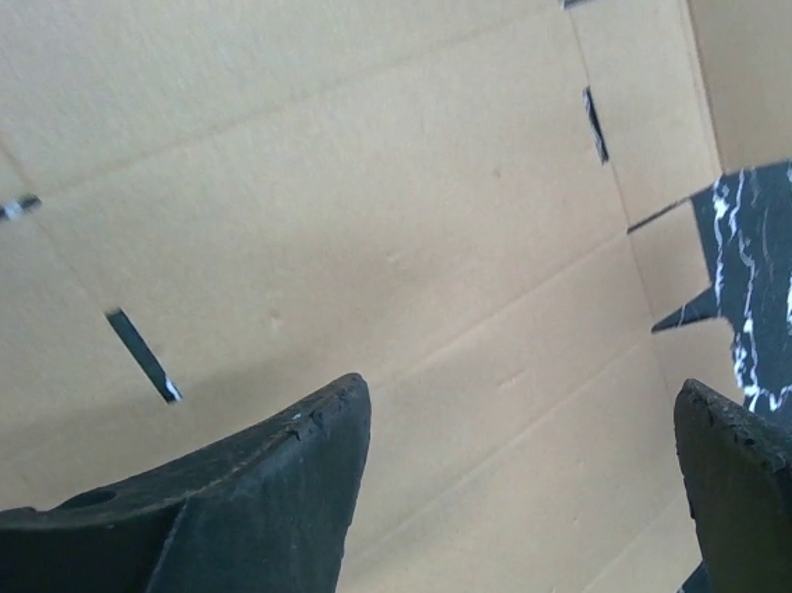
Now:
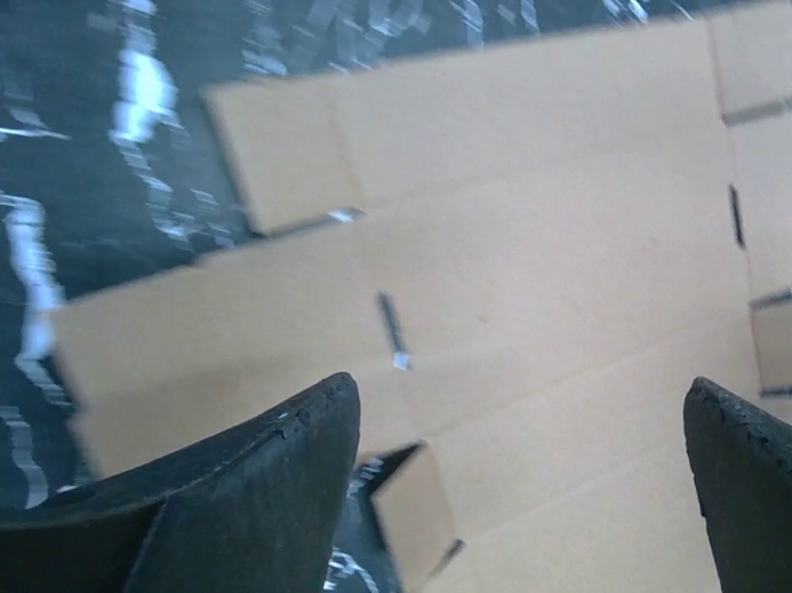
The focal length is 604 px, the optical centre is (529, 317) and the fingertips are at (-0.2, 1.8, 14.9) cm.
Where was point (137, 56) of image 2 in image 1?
out of view
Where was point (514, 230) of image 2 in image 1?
[296, 188]
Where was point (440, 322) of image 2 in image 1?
[211, 330]
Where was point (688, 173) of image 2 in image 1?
[524, 77]
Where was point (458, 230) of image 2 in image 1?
[211, 201]
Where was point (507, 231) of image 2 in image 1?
[286, 192]
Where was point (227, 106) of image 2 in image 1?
out of view
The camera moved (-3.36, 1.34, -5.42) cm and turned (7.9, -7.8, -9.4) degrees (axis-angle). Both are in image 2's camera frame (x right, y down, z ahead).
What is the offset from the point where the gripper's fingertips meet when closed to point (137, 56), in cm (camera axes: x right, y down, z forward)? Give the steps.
Same point in image 1: out of view, so can't triangulate
Depth ≈ 18.4 cm
Right of the camera ≈ -12.1 cm
Down from the camera ≈ -8.1 cm
From the fingertips = (right, down, depth) - fingertips = (-12.1, -8.1, 18.4) - (-0.2, 1.8, 14.9) = (-11.9, -9.9, 3.5) cm
Between the fingers? no
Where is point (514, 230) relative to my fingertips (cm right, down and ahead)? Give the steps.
Same point in image 1: (296, 188)
Lens distortion: small
Corrected for the turn = (296, 188) rotated by (-7.9, 7.8, 9.4) degrees = (406, 249)
Parallax in x = 406 - 514 = -108 px
Pixels from centre = 406 - 529 = -123 px
Depth = (focal length × move right - pixels from centre × move ahead) / parallax = (604 × (-3.36) - (-123) × (-5.42)) / (-108) = (-2029.44 - 666.66) / (-108) = -2696.1 / (-108) = 25.0 cm
Right of the camera = (x - centre x) × depth / focal length = (514 - 529) × 25.0 / 604 = -0.6 cm
Down from the camera = (y - centre y) × depth / focal length = (230 - 317) × 25.0 / 604 = -3.6 cm
From the fingertips = (right, down, depth) - fingertips = (-0.6, -3.6, 25.0) - (-0.2, 1.8, 14.9) = (-0.4, -5.4, 10.1) cm
Between the fingers? no
